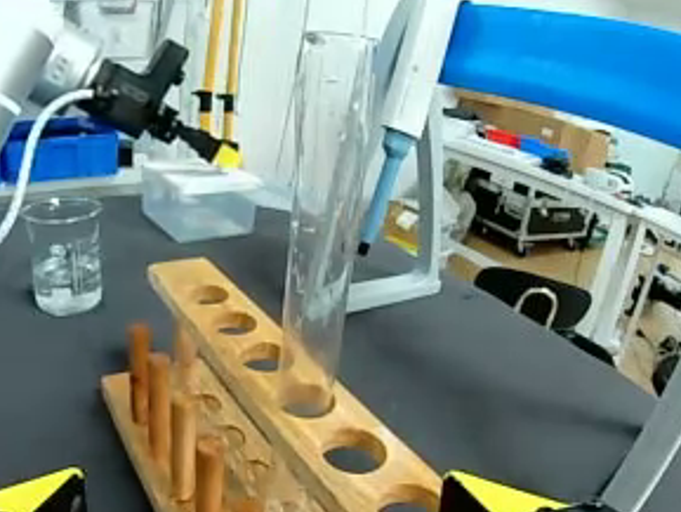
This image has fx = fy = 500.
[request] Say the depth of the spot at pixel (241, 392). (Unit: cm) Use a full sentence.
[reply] From where the picture was taken, the spot at pixel (241, 392) is about 17.9 cm away.
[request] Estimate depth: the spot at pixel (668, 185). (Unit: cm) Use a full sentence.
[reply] As far as I can tell, the spot at pixel (668, 185) is 482.0 cm from the camera.
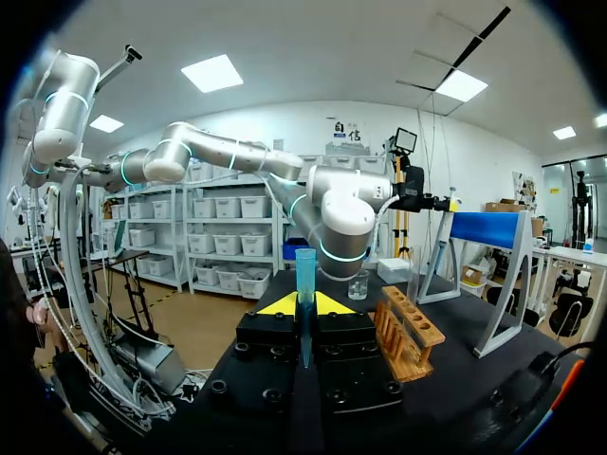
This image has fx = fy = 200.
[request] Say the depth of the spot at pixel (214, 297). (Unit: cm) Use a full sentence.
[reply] From where the picture was taken, the spot at pixel (214, 297) is about 210.6 cm away.
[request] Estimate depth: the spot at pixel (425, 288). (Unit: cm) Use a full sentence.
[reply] As far as I can tell, the spot at pixel (425, 288) is 47.9 cm from the camera.
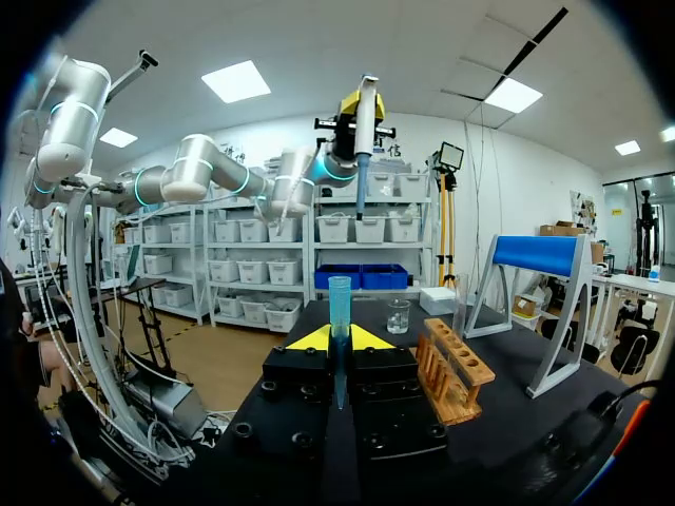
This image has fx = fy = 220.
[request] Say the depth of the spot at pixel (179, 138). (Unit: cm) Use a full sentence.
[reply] From where the picture was taken, the spot at pixel (179, 138) is about 255.8 cm away.
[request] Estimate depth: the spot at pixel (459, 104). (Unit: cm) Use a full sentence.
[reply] As far as I can tell, the spot at pixel (459, 104) is 204.2 cm from the camera.
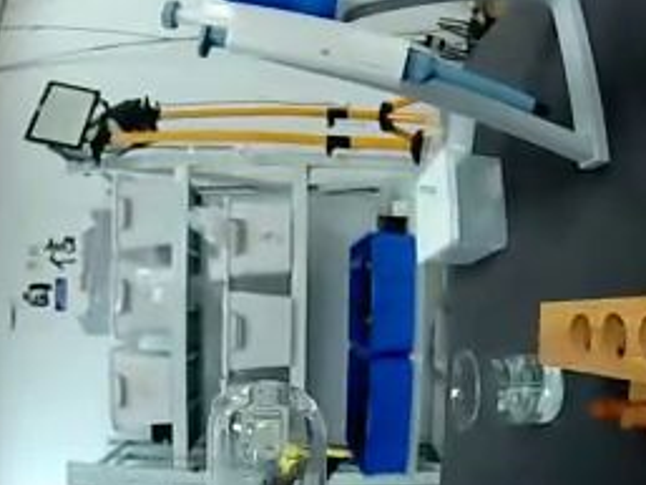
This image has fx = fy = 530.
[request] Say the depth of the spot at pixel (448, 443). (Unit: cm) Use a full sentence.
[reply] From where the picture was taken, the spot at pixel (448, 443) is about 67.8 cm away.
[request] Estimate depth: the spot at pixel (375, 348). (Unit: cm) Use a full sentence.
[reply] As far as I can tell, the spot at pixel (375, 348) is 175.3 cm from the camera.
